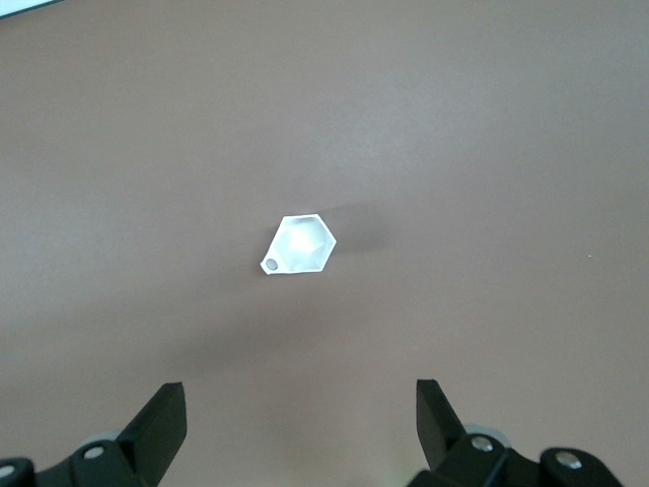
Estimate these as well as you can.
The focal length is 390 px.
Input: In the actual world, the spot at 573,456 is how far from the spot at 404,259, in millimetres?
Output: Approx. 532 mm
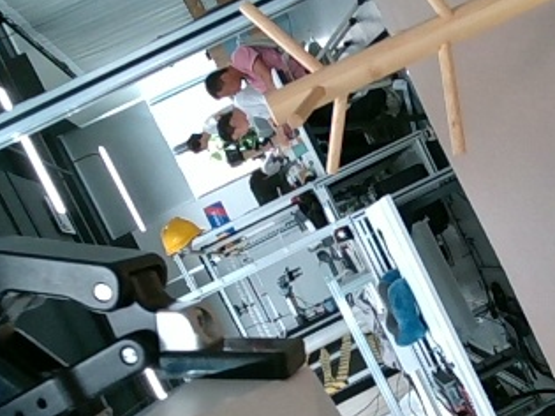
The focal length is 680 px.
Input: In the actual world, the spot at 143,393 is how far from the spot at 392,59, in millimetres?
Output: Approx. 379 mm
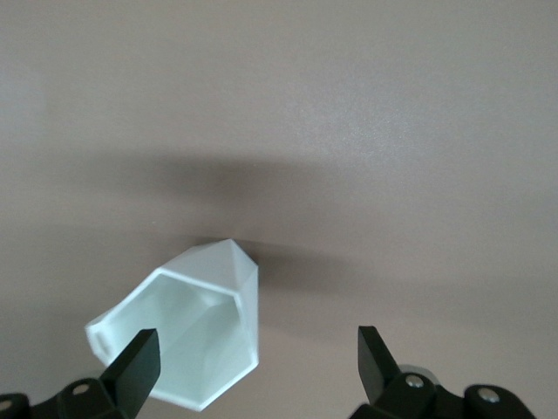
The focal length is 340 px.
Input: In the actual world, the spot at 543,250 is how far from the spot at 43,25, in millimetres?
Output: Approx. 423 mm
